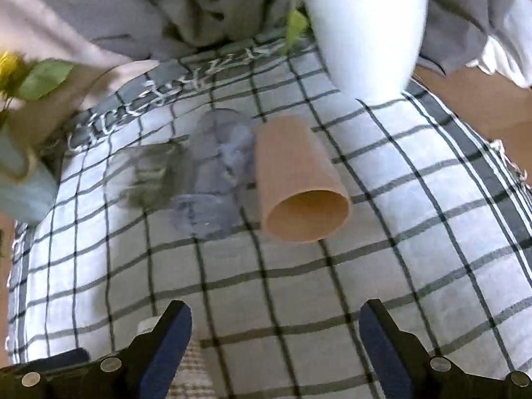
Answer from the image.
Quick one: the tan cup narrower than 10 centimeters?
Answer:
Yes.
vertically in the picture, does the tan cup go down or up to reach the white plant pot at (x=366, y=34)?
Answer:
up
